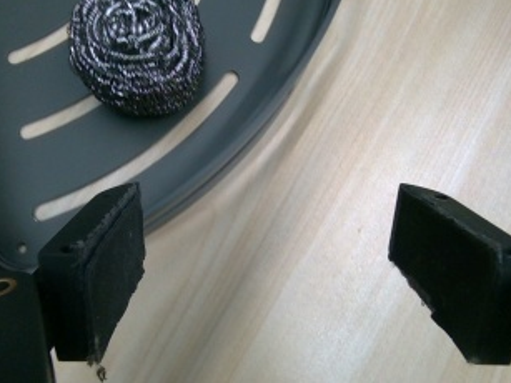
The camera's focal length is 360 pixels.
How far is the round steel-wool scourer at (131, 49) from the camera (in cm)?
14.7
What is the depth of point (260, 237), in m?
0.172
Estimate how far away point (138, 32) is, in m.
0.142
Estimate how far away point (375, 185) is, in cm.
18.1
